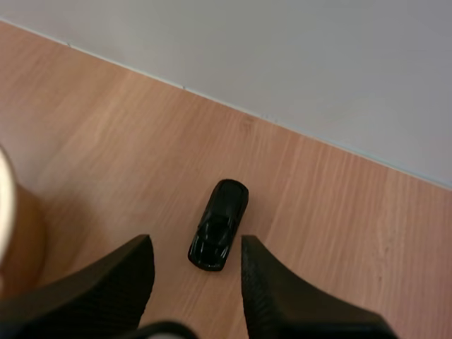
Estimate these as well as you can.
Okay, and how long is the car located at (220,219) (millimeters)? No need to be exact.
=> 67
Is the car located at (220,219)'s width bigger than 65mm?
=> No.
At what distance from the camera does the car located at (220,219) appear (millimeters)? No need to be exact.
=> 194
